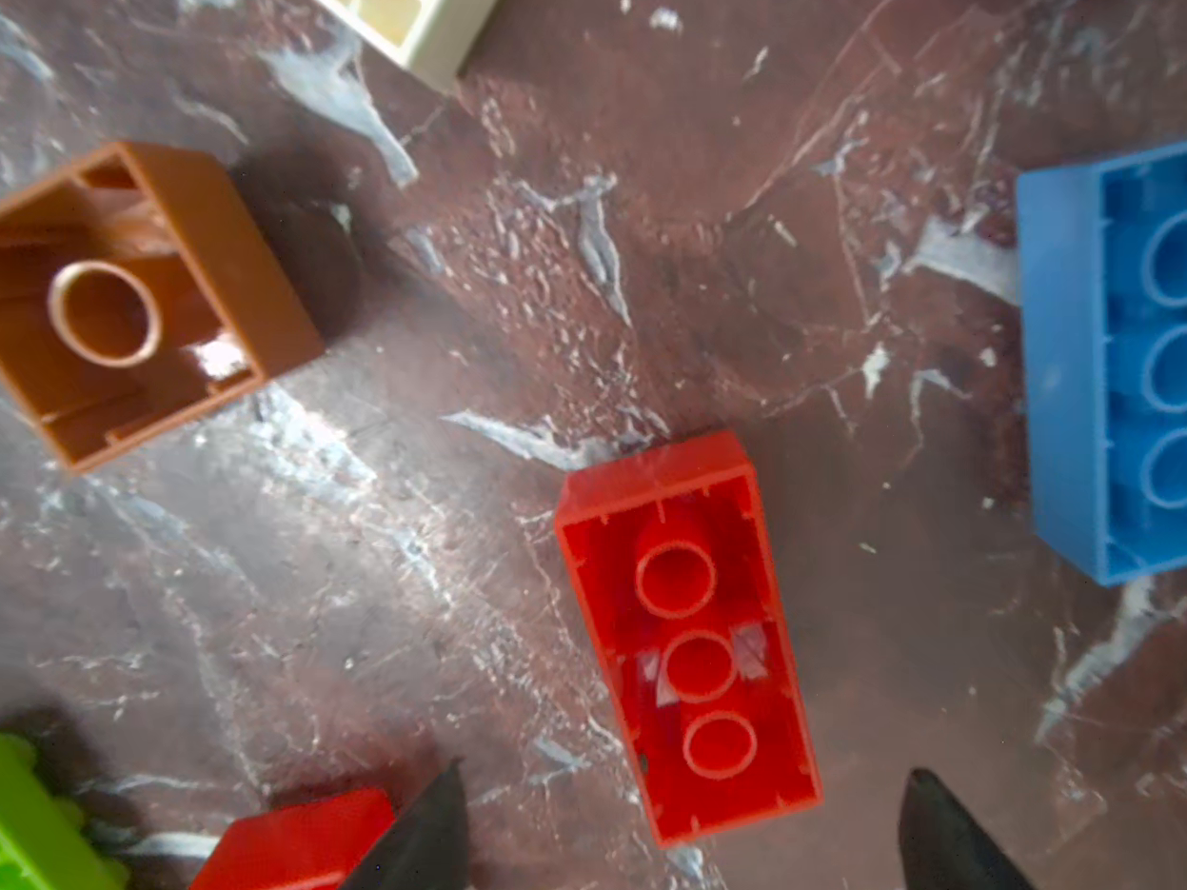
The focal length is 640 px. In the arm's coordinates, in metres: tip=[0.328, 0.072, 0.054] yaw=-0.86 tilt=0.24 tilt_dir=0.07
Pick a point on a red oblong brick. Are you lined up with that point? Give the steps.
Red oblong brick: at (688, 639)
Going straight down, the gripper lands at: (668, 704)
Error right in the picture ~ 0.002 m
Error up in the picture ~ 0.015 m
Picture right, in the arm's axes = (cos(yaw), sin(yaw)) = (cos(-0.86), sin(-0.86)) = (0.652, -0.758)
Picture up, in the arm's axes = (-sin(yaw), cos(yaw)) = (0.758, 0.652)
Move = error right * picture right + error up * picture up = 0.002 * (0.652, -0.758) + 0.015 * (0.758, 0.652) = (0.013, 0.008) m
Target = tip + move = (0.328, 0.072) + (0.013, 0.008) = (0.341, 0.080) m
Distance to move = sqrt(0.013**2 + 0.008**2) = 0.015 m
Lined up (within 0.02 m)? 0.015 < 0.02, so yes
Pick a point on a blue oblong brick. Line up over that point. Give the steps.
Blue oblong brick: at (1169, 348)
Going straight down, the gripper lands at: (668, 704)
Error right in the picture ~ 0.081 m
Error up in the picture ~ 0.059 m
Picture right, in the arm's axes = (cos(yaw), sin(yaw)) = (cos(-0.86), sin(-0.86)) = (0.652, -0.758)
Picture up, in the arm's axes = (-sin(yaw), cos(yaw)) = (0.758, 0.652)
Move = error right * picture right + error up * picture up = 0.081 * (0.652, -0.758) + 0.059 * (0.758, 0.652) = (0.098, -0.023) m
Target = tip + move = (0.328, 0.072) + (0.098, -0.023) = (0.426, 0.049) m
Distance to move = sqrt(0.098**2 + (-0.023)**2) = 0.101 m
Lined up to begin with (within 0.02 m)? 0.101 >= 0.02, so no
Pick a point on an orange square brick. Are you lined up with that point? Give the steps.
Orange square brick: at (112, 301)
Going straight down, the gripper lands at: (668, 704)
Error right in the picture ~ -0.080 m
Error up in the picture ~ 0.066 m
Picture right, in the arm's axes = (cos(yaw), sin(yaw)) = (cos(-0.86), sin(-0.86)) = (0.652, -0.758)
Picture up, in the arm's axes = (-sin(yaw), cos(yaw)) = (0.758, 0.652)
Move = error right * picture right + error up * picture up = -0.080 * (0.652, -0.758) + 0.066 * (0.758, 0.652) = (-0.002, 0.104) m
Target = tip + move = (0.328, 0.072) + (-0.002, 0.104) = (0.326, 0.176) m
Distance to move = sqrt((-0.002)**2 + 0.104**2) = 0.104 m
Lined up (within 0.02 m)? 0.104 >= 0.02, so no
